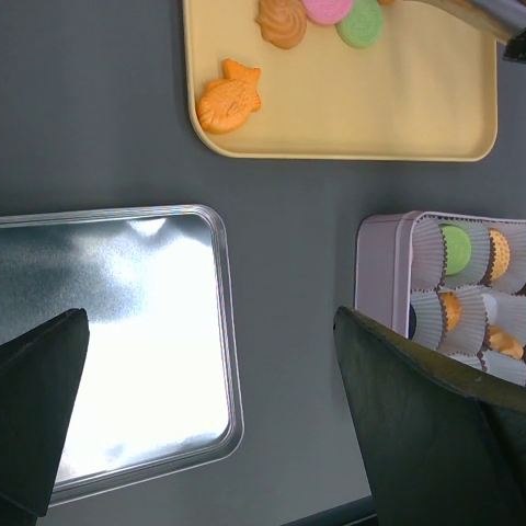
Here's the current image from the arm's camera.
<question>If the picture were mirrored top-to-bottom, would the orange fish then sit nearer the bottom edge than the irregular orange cookie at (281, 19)?</question>
<answer>No.</answer>
<question>Splitting the photo into two halves along a vertical line through the gripper, is the irregular orange cookie found in the right or left part?</question>
<answer>Right.</answer>
